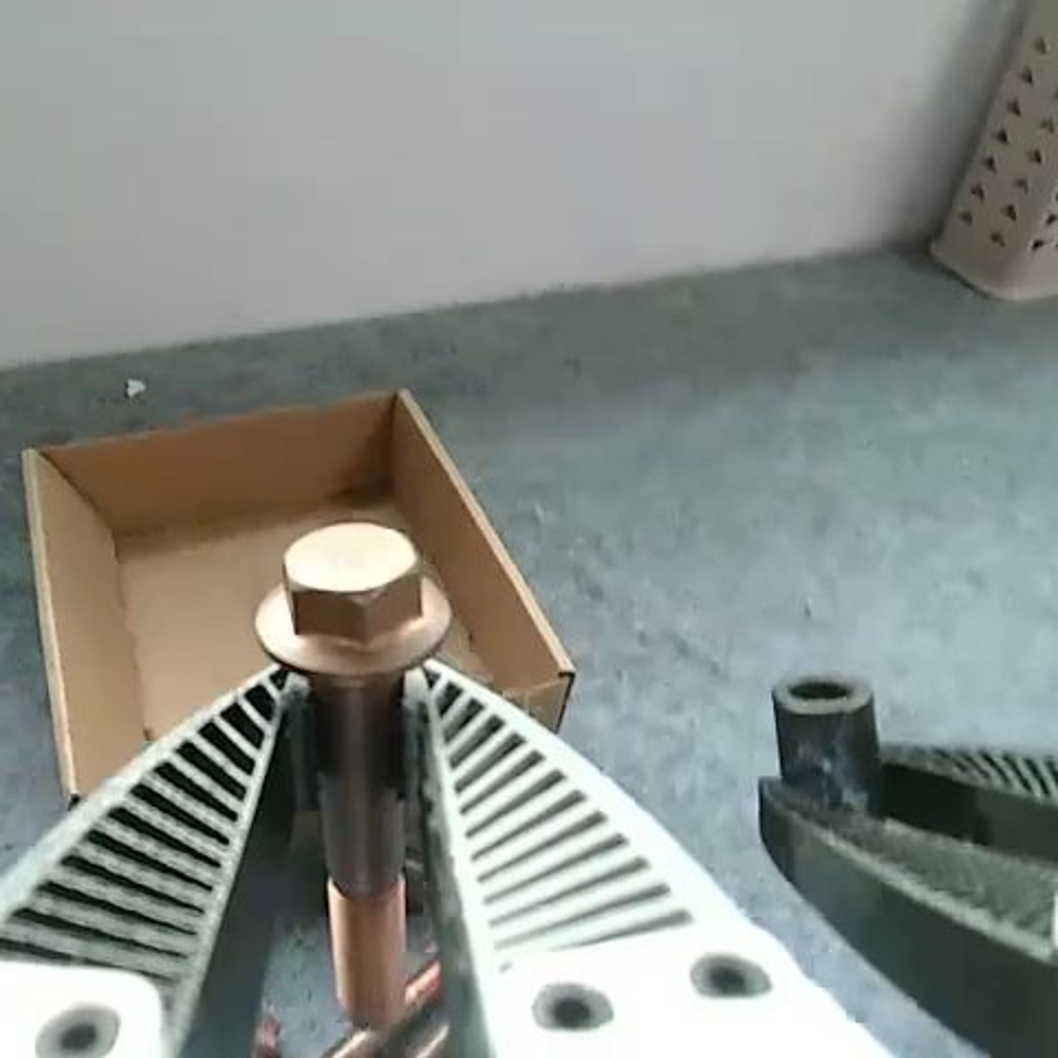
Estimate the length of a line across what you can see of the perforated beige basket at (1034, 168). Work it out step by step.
True size ≈ 13.3 cm
Opposite edges: (1011, 56), (1011, 298)
Apparent size = 298 - 56 = 242 px
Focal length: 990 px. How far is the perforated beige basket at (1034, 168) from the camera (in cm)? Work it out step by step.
Depth = focal length × true size / apparent size = 990 × 13.3 / 242 = 54.4 cm
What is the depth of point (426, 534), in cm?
40.2
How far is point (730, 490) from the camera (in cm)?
45.2
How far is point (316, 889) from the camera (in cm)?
30.6
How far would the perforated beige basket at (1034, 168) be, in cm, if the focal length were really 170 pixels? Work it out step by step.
Depth = focal length × true size / apparent size = 170 × 13.3 / 242 = 9.3 cm
